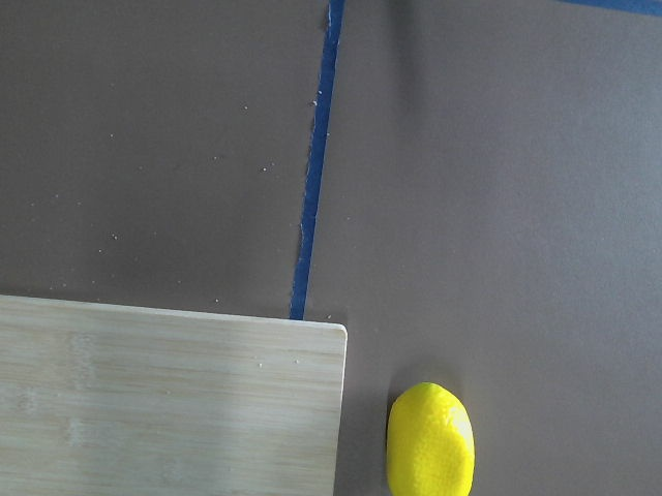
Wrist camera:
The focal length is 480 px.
From where this photo was taken, how far away is point (x=107, y=19)? Answer in a sentence.

The distance between the lens and point (x=107, y=19) is 0.322 m.

From where this photo was taken, how far away is point (x=400, y=334)? Answer in a sentence.

The distance between the lens and point (x=400, y=334) is 0.335 m.

From where this photo was taken, how far away is point (x=191, y=379)? Answer in a sentence.

The distance between the lens and point (x=191, y=379) is 0.324 m.

